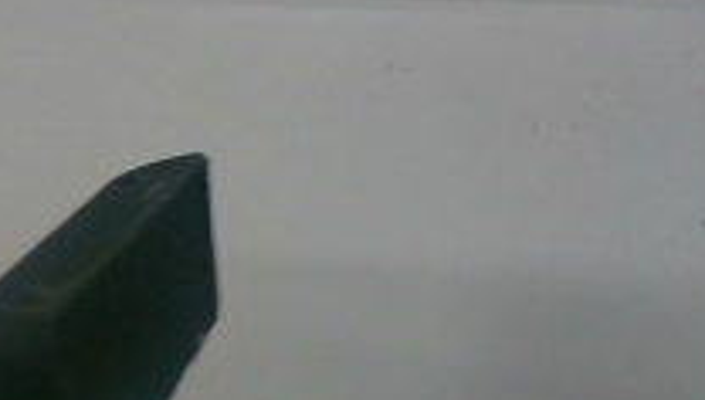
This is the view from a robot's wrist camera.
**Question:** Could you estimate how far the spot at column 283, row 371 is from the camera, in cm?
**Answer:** 18.7 centimeters

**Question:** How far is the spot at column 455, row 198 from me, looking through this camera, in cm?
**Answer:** 20.8 centimeters

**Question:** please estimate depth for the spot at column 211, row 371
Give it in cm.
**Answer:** 19.0 centimeters

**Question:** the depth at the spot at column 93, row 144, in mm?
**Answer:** 241 millimeters

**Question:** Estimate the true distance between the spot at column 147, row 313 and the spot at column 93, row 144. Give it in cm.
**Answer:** 17.5 centimeters

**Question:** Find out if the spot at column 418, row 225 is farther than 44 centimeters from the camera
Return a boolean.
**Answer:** False

